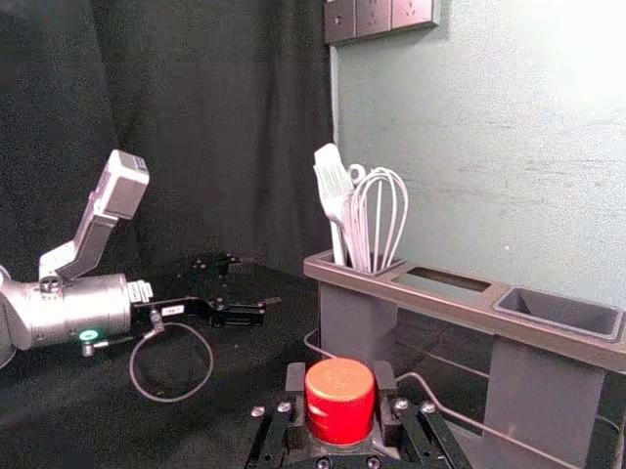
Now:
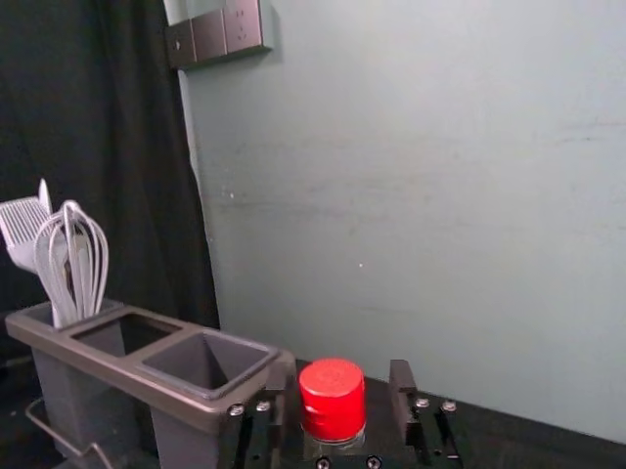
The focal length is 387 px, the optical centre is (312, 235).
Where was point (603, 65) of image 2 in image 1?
out of view
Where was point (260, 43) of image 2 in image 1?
[430, 19]
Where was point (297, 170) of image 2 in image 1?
[448, 149]
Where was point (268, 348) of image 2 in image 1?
[606, 306]
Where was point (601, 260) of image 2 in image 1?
out of view
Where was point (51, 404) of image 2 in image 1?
[332, 337]
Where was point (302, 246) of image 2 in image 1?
[443, 224]
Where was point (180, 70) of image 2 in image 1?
[332, 46]
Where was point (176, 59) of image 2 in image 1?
[333, 34]
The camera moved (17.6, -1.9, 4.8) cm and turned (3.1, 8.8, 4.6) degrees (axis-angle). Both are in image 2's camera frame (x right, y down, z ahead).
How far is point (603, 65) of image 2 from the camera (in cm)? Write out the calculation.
In image 1: out of view, so can't triangulate
Depth ≈ 52.2 cm
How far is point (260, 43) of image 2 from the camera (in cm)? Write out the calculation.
In image 1: (430, 19)
Lens distortion: small
Corrected for the turn = (430, 19) rotated by (-3.1, -8.8, -4.6) degrees = (350, 46)
Parallax in x = 350 − 260 = 90 px
Pixels from centre = 350 − 312 = 38 px
Depth = (focal length × move right − pixels from centre × move ahead) ÷ parallax = (387 × 17.6 − 38 × 4.8) ÷ 90 = (6811.2 − 182.4) ÷ 90 = 6628.8 ÷ 90 = 73.7 cm
